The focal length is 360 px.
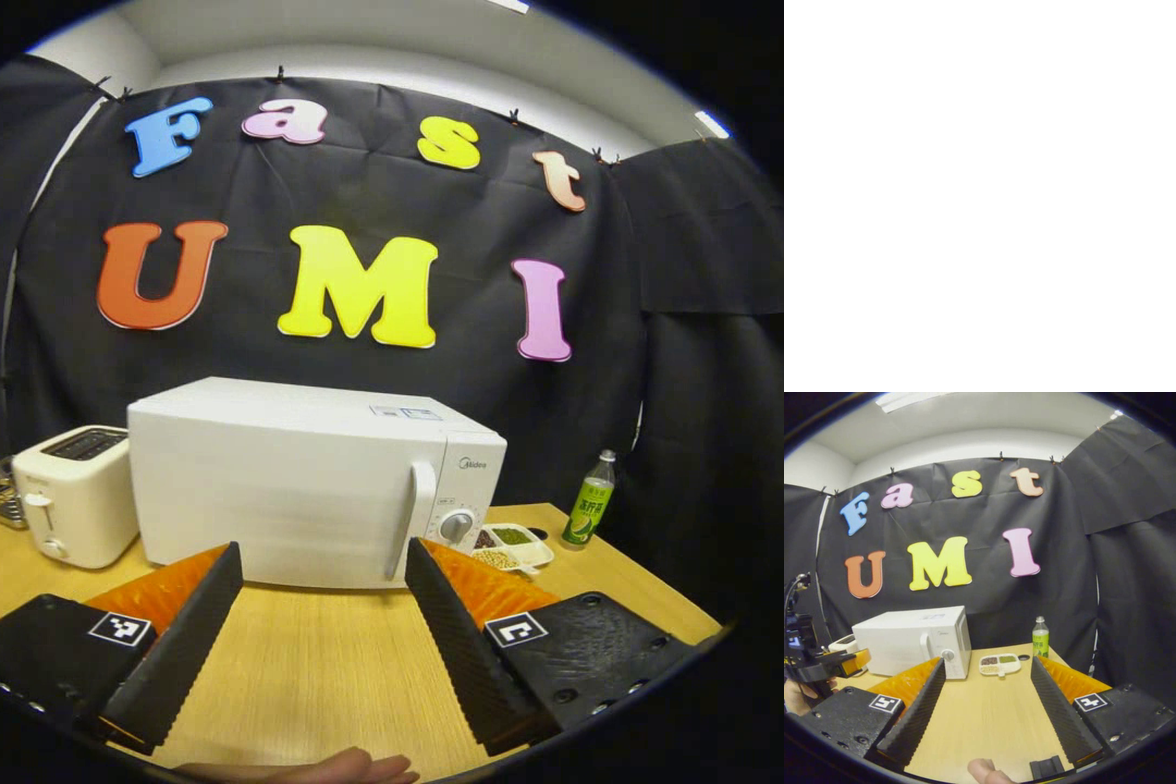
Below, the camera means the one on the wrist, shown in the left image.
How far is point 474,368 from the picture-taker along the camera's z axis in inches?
29.79

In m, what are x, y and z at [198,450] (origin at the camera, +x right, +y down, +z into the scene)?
(-0.175, 0.061, 0.279)

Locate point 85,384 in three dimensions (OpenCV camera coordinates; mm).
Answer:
(-655, -22, 537)

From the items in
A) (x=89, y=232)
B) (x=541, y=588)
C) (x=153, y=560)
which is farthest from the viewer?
(x=89, y=232)

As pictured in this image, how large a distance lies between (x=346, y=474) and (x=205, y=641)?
0.239 metres

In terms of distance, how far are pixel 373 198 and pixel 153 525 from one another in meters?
0.813

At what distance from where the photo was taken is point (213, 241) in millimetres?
601

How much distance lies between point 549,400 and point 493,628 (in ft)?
2.700

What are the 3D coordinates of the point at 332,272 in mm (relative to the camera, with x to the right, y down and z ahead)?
(-116, -285, 683)

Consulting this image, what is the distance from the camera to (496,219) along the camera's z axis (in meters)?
0.759

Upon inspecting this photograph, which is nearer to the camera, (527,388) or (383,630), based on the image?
(383,630)

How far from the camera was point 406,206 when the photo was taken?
0.711 m

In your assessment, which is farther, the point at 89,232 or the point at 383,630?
the point at 89,232

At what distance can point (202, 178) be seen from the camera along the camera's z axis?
567mm

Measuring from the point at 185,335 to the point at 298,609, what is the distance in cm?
60.1

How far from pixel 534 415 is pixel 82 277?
111.7 cm

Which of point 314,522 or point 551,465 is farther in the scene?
point 551,465

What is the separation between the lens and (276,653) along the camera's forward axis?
0.724ft

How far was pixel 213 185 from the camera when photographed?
1.902ft

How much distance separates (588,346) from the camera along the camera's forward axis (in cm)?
82.2

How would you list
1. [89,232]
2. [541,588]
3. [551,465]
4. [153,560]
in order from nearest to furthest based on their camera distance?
1. [153,560]
2. [541,588]
3. [89,232]
4. [551,465]

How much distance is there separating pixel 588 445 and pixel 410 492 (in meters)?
0.736

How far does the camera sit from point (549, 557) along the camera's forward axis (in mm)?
452
